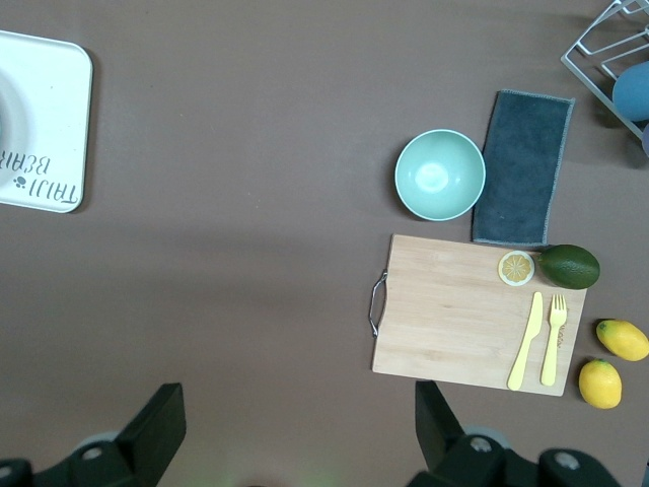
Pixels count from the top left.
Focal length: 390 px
Looking at this photo, what's the depth of the surface at column 326, row 77? Report lengths in meters. Answer: 0.606 m
Estimate the distance that separates the surface at column 56, row 24 and the cutting board at column 446, row 316. Report lengths in meters. Answer: 0.769 m
Give me the direct distance from the surface at column 567, row 137 to the surface at column 364, row 251. Report lengths in meters. Answer: 0.364 m
what is distance of the cutting board at column 446, row 316 to the camera
Report lengths in meters. Answer: 0.644 m
